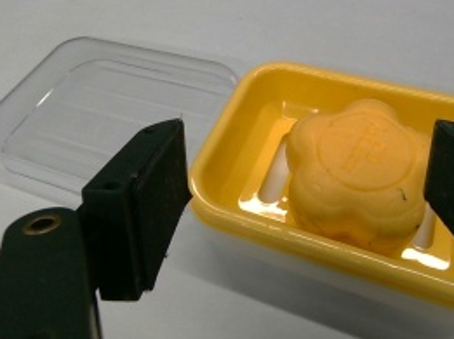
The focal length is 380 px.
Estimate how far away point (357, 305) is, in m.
0.16
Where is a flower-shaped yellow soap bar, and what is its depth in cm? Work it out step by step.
Location: (357, 155)
Endpoints: (350, 242), (361, 101)
Apparent size = √((361 − 350)² + (242 − 101)²) = 141 px
Physical size ≈ 5.9 cm
Depth = focal length × physical size / apparent size = 380 × 5.9 / 141 = 15.9 cm
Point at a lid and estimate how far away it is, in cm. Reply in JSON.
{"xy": [105, 89], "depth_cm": 24.5}
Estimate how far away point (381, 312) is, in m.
0.15
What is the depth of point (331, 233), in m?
0.14
